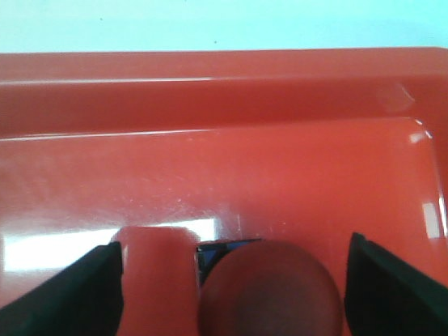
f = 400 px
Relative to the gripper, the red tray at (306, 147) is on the right.
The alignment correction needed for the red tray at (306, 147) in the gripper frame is 34 mm to the right and 22 mm up.
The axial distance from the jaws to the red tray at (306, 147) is 73 mm.
